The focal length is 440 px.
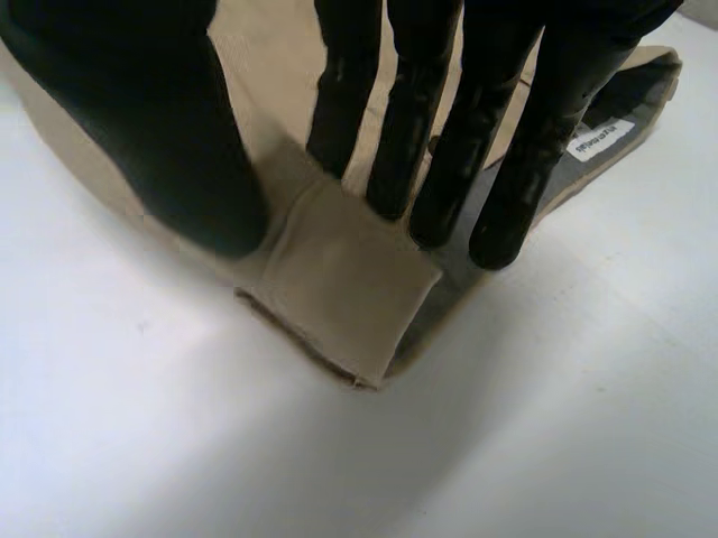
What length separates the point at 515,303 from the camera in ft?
0.611

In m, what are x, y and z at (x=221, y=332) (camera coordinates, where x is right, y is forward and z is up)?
(-0.048, 0.159, -0.024)

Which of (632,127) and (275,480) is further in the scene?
(632,127)

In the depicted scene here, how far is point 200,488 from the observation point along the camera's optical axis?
0.431 ft

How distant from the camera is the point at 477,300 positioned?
7.21 inches

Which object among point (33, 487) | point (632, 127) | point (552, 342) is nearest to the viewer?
point (33, 487)

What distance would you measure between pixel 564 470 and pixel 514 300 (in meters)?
0.067

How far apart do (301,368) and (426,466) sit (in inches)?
2.07

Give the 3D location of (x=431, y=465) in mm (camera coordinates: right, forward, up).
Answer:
(25, 142, -65)

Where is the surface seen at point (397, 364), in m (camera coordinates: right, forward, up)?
(0.016, 0.161, -0.036)

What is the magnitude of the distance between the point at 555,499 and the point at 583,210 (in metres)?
0.147

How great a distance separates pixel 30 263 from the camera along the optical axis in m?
0.166

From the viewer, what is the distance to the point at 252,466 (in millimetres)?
136

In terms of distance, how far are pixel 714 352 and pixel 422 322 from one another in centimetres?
12.8

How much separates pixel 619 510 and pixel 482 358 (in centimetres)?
6.4

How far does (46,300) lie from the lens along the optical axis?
159 millimetres

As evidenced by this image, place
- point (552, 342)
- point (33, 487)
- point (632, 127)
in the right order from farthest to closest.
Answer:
point (632, 127)
point (552, 342)
point (33, 487)

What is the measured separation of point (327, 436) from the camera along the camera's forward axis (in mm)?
143

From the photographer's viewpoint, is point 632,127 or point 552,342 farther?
point 632,127

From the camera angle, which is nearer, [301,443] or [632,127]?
[301,443]

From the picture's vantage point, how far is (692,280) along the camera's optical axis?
0.211 meters

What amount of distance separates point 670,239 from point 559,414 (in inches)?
5.22

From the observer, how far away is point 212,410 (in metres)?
0.144
